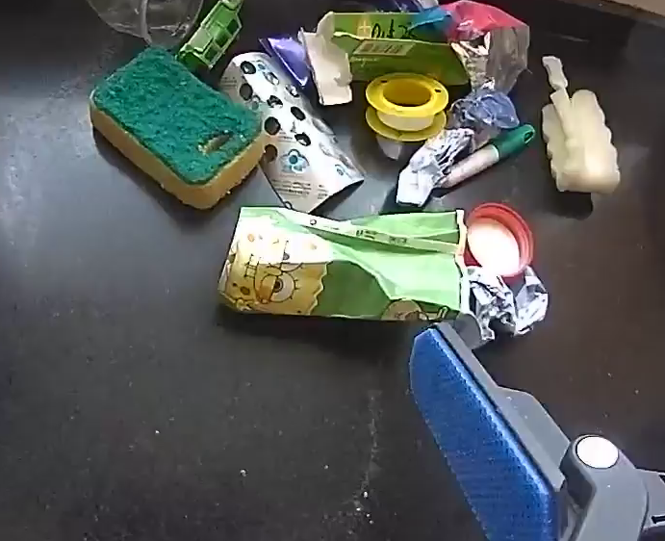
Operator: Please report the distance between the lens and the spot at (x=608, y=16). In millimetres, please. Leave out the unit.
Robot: 481
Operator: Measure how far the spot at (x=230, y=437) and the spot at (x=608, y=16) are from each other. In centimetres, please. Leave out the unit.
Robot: 48.2
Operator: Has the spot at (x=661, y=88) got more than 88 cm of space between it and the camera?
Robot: Nope.
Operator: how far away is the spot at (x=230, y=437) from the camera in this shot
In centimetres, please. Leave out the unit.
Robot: 29.6
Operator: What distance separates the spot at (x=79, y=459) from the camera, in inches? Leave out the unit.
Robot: 10.6
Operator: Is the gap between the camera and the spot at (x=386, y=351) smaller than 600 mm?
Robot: Yep.
